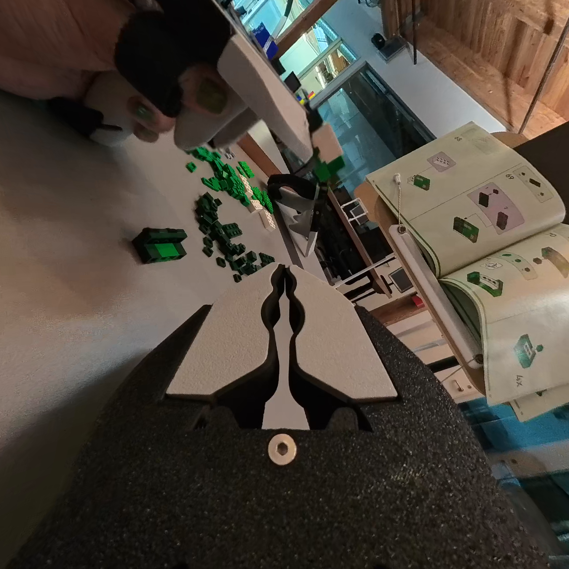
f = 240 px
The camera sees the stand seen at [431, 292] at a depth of 31 cm.
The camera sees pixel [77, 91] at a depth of 14 cm.
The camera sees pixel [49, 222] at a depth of 11 cm.
